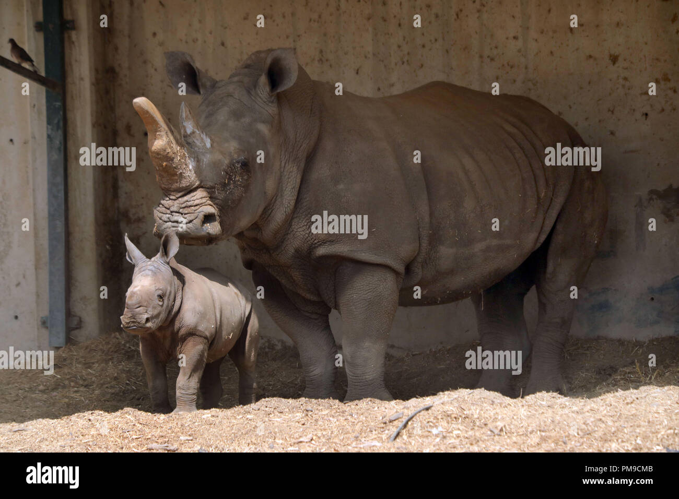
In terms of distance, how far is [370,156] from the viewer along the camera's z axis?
5.77 meters

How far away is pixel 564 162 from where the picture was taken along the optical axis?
22.7 ft

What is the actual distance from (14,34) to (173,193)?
14.3 feet

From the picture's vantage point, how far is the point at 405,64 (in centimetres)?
829

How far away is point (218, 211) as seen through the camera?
5.00 metres

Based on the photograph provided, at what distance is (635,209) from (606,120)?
88 centimetres

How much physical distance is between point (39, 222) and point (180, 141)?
3.95m

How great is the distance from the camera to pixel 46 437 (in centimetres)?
459

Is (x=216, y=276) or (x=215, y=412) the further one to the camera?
(x=216, y=276)

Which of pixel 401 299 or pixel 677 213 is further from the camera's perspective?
pixel 677 213

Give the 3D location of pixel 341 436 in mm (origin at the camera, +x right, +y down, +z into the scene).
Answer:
(12, 971, 4305)

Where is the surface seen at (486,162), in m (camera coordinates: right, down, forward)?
(1.16, -0.69, 6.55)

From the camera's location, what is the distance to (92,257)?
8.23 meters

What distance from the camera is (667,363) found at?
6965mm

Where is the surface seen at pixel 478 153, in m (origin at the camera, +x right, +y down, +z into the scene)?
(1.09, -0.76, 6.55)

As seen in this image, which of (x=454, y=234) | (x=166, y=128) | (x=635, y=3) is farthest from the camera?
(x=635, y=3)

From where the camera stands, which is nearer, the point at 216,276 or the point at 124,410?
the point at 124,410

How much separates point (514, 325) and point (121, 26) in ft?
16.4

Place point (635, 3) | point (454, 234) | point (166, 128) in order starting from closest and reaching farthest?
point (166, 128), point (454, 234), point (635, 3)

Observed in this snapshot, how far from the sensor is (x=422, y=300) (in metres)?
6.46

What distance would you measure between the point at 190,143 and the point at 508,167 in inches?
112

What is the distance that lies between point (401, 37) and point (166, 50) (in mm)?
2483

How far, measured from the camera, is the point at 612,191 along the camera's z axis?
788 centimetres
